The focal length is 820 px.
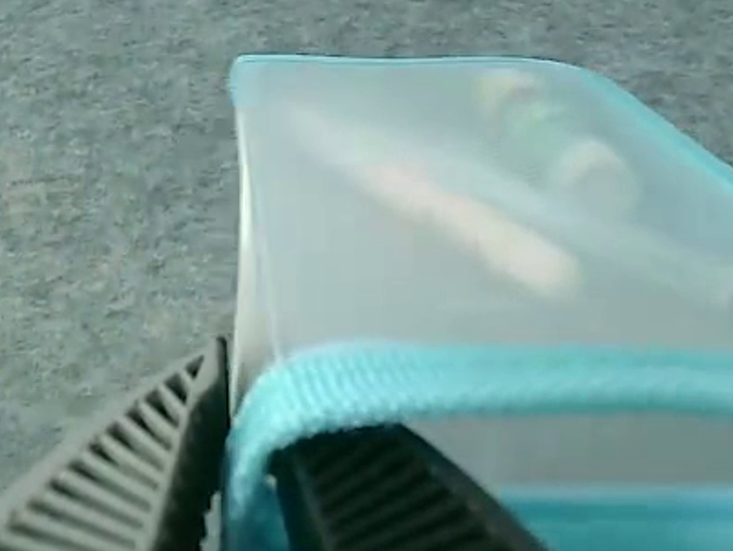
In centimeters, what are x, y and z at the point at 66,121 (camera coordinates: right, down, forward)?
(-10.3, -5.3, 27.6)

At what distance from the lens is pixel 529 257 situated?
0.212 m

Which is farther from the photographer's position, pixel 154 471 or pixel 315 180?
pixel 315 180

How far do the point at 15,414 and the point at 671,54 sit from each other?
0.237 meters

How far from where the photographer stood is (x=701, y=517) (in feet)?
0.473

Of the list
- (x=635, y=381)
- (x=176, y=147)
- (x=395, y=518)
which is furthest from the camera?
(x=176, y=147)

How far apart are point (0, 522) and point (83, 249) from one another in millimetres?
168

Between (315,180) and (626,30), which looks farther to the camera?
(626,30)

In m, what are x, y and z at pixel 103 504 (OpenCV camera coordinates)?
(-0.029, 0.025, 0.091)

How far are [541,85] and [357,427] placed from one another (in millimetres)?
172

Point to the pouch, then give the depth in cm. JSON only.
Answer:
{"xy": [472, 260], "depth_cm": 20.9}

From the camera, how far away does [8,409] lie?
0.712ft

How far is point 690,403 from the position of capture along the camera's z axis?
0.124 meters

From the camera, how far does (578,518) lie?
0.144 metres

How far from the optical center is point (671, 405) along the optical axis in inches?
4.92

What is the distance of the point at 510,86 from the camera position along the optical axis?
0.252 meters

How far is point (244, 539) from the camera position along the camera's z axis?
11.6cm

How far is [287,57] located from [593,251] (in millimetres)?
121
